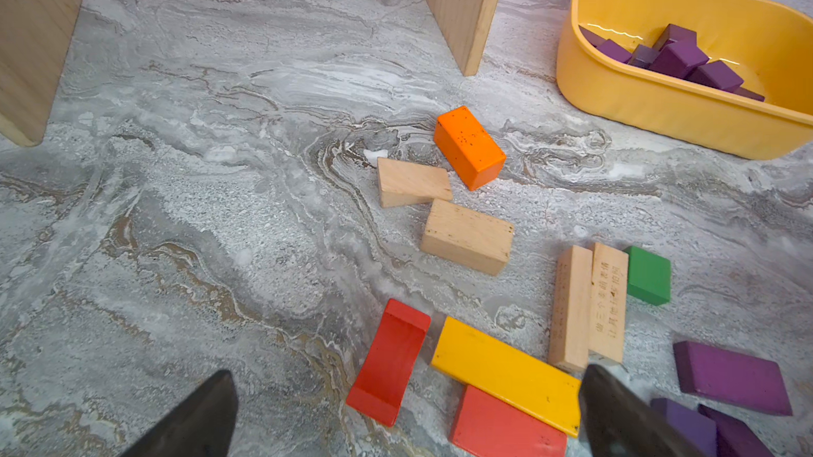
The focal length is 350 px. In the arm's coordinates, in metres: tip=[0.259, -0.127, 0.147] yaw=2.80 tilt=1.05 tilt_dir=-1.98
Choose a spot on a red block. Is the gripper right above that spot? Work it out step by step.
Red block: pixel (508, 441)
Spot straight below the gripper: (388, 404)
Offset right in the image ≈ 0.068 m
Offset up in the image ≈ -0.016 m
Image right, in the arm's axes = (cos(yaw), sin(yaw)) = (cos(2.80), sin(2.80)) = (-0.942, 0.335)
Image up, in the arm's axes = (-sin(yaw), cos(yaw)) = (-0.335, -0.942)
Move = offset right · image right + offset up · image up = 0.068 · (-0.942, 0.335) + (-0.016) · (-0.335, -0.942) = (-0.059, 0.038) m
New position = tip + move = (0.259, -0.127) + (-0.059, 0.038) = (0.200, -0.089) m
Length of the move = √((-0.059)² + 0.038²) = 0.070 m
Lined up (within 0.02 m)? 0.070 ≥ 0.02, so no
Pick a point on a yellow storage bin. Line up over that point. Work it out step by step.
Yellow storage bin: pixel (672, 116)
Spot straight below the gripper: (388, 404)
Offset right in the image ≈ 0.246 m
Offset up in the image ≈ 0.206 m
Image right, in the arm's axes = (cos(yaw), sin(yaw)) = (cos(2.80), sin(2.80)) = (-0.942, 0.335)
Image up, in the arm's axes = (-sin(yaw), cos(yaw)) = (-0.335, -0.942)
Move = offset right · image right + offset up · image up = 0.246 · (-0.942, 0.335) + 0.206 · (-0.335, -0.942) = (-0.301, -0.112) m
New position = tip + move = (0.259, -0.127) + (-0.301, -0.112) = (-0.042, -0.239) m
Length of the move = √((-0.301)² + (-0.112)²) = 0.321 m
Lined up before the move (within 0.02 m)? 0.321 ≥ 0.02, so no
